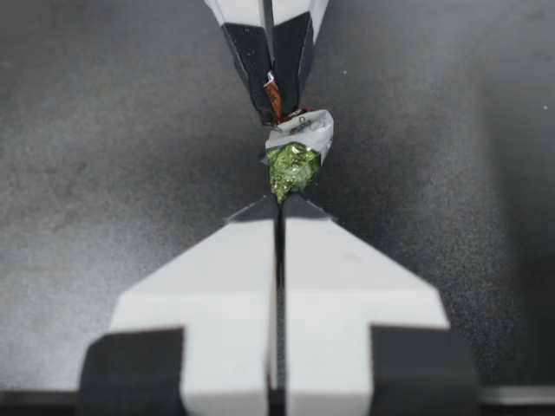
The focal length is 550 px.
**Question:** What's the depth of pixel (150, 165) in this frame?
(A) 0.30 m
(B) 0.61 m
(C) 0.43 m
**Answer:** C

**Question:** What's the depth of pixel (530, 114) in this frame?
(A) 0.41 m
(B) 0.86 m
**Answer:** A

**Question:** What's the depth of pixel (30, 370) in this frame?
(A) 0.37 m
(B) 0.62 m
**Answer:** A

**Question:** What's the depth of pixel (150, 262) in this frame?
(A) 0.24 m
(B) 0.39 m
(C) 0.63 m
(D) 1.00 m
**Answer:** B

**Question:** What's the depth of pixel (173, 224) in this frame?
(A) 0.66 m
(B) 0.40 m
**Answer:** B

